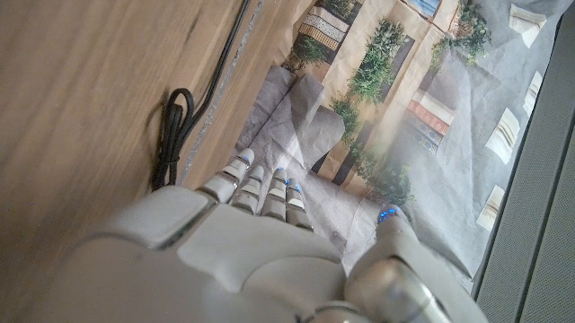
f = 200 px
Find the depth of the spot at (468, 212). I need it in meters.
About 0.629 m from the camera.
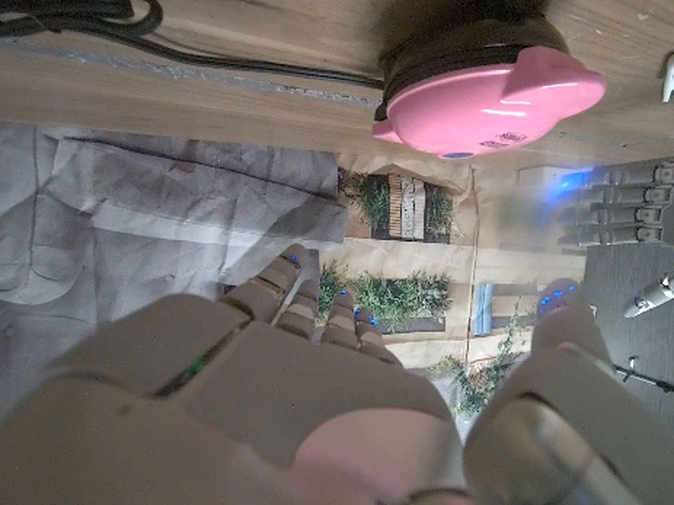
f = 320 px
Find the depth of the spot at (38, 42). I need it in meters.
About 0.266 m from the camera.
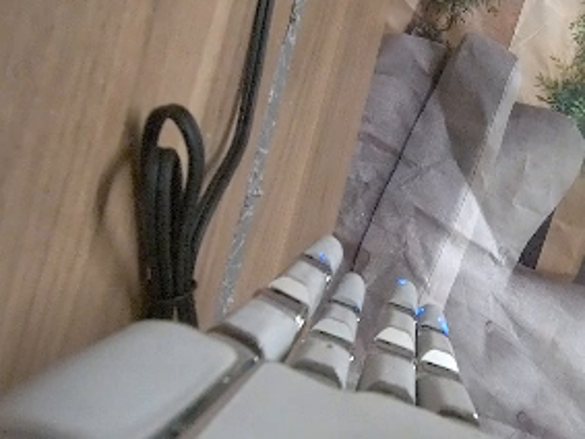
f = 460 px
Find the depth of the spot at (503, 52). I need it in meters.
About 0.509 m from the camera.
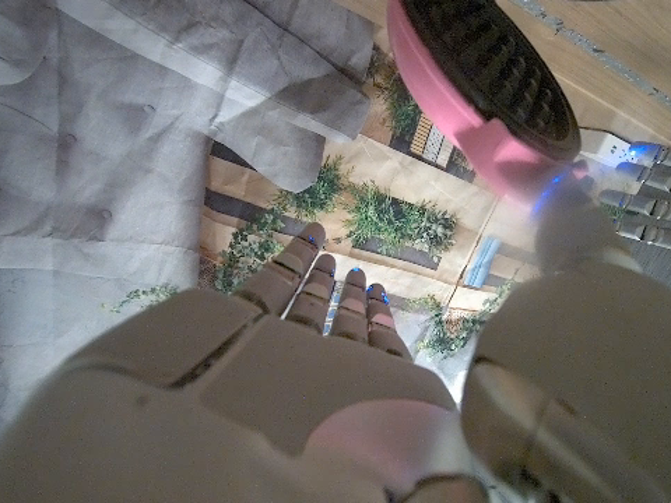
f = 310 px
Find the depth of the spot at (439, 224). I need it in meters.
About 0.635 m from the camera.
